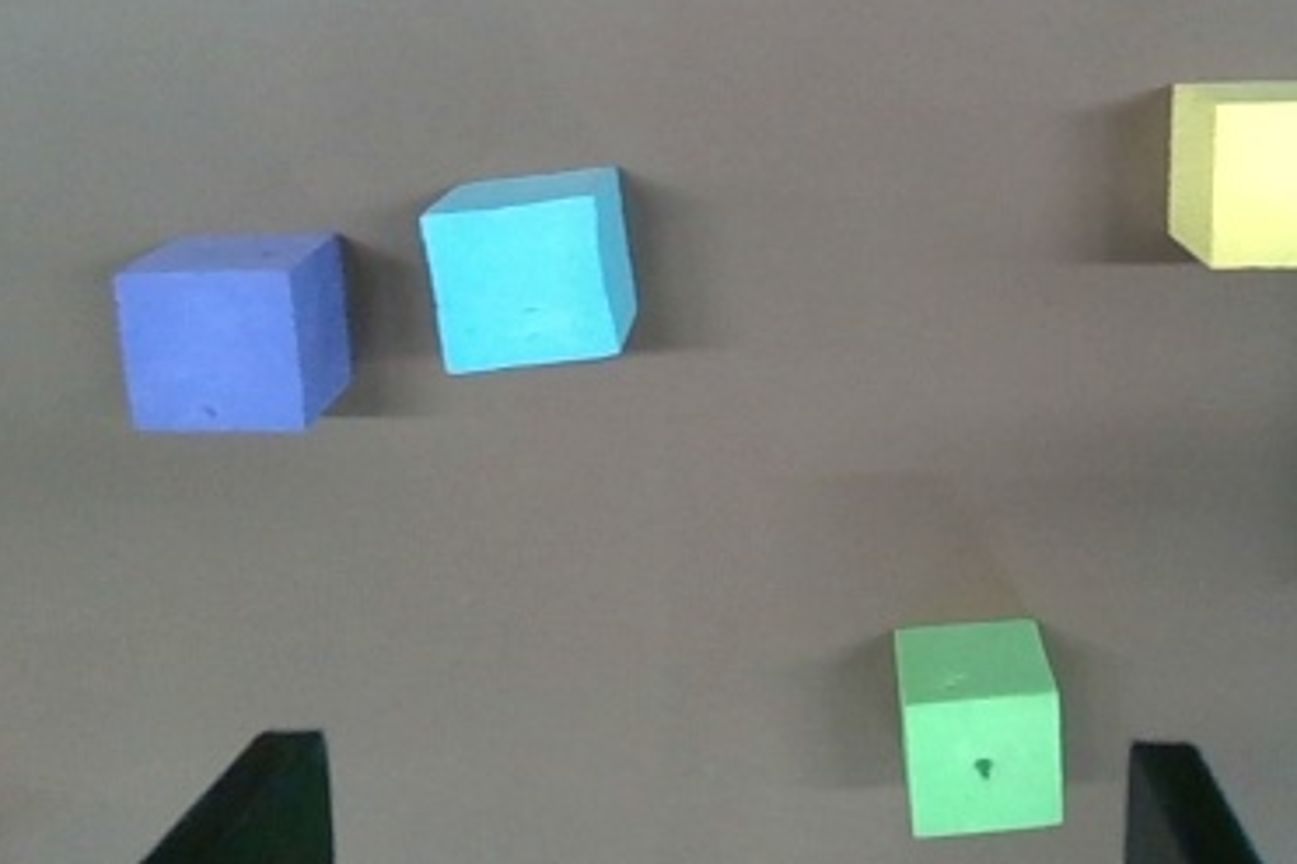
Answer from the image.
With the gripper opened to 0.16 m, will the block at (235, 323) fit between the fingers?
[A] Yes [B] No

[A]

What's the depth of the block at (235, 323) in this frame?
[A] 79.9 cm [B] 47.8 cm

[B]

